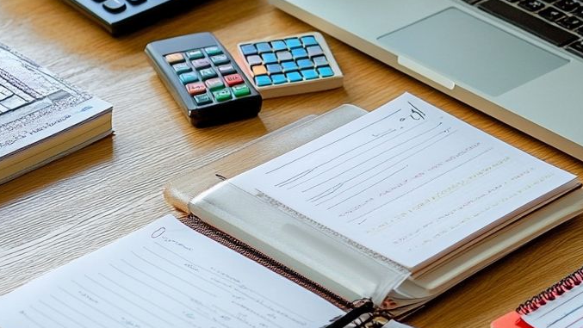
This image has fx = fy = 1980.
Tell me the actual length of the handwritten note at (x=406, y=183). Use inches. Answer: It's 7.2in long.
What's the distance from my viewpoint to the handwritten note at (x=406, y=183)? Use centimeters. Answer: The camera is 106.5cm from the handwritten note at (x=406, y=183).
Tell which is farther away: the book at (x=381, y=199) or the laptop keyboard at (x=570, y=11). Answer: the laptop keyboard
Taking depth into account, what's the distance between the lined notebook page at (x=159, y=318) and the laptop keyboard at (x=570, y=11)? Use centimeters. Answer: 39.2cm or so.
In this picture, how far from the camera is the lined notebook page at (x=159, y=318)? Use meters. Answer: Estimated at 0.964m.
